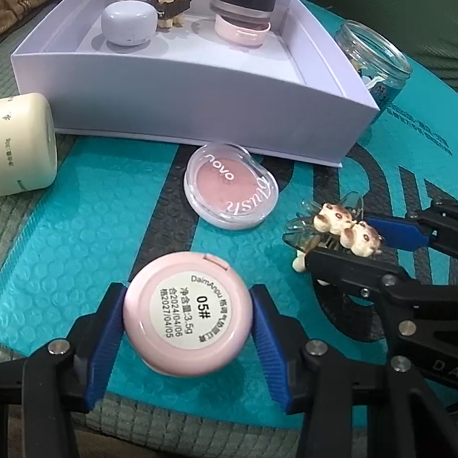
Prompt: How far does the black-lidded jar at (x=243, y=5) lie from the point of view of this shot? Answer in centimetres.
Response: 22.8

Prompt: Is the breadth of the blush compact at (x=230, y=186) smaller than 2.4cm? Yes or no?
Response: no

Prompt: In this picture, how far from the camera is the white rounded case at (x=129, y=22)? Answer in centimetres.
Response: 21.0

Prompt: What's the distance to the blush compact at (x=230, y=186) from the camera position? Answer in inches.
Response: 6.7

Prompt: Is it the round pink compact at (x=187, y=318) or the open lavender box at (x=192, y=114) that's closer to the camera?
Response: round pink compact

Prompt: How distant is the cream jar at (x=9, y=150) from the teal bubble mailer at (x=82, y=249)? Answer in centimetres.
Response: 6.5

